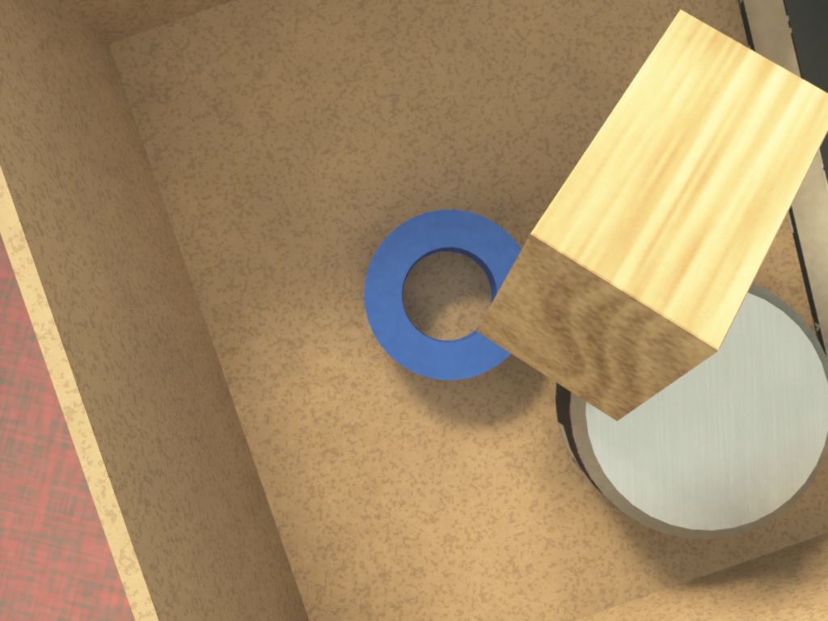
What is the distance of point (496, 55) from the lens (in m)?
0.282

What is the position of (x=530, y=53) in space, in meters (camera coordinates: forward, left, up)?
(0.282, -0.042, 0.092)

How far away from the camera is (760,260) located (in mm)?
181

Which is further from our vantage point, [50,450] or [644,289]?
[50,450]

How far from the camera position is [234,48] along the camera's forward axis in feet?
0.925

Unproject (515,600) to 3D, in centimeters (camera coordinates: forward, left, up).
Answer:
(28.2, -3.6, -10.4)

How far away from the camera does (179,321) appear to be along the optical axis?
252 mm

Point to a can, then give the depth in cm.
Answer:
(715, 431), 24.7 cm

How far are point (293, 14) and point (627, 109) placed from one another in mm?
143

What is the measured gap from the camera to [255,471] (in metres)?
0.280

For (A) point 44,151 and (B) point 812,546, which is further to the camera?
(B) point 812,546

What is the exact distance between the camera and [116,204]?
0.752 ft

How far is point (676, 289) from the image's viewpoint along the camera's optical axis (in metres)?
0.175

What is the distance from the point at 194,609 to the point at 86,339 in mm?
68

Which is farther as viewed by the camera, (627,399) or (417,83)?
(417,83)

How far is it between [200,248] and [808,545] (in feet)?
0.789

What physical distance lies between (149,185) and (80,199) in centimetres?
6.9

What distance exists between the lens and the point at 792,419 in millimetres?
247
